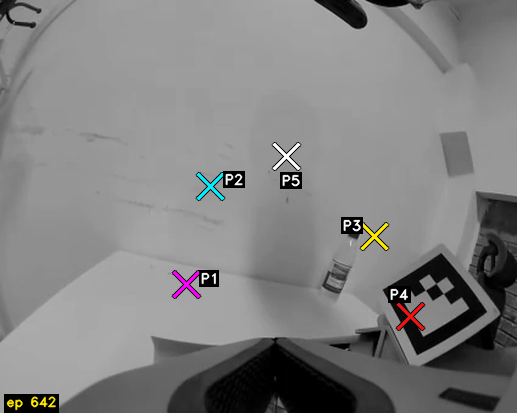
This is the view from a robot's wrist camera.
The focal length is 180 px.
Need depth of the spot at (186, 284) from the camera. About 39.9 cm
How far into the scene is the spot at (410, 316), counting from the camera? About 8.1 cm
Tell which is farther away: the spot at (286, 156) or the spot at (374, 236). The spot at (374, 236)
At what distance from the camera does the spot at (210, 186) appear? About 51.4 cm
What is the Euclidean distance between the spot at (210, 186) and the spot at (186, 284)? About 26.9 cm
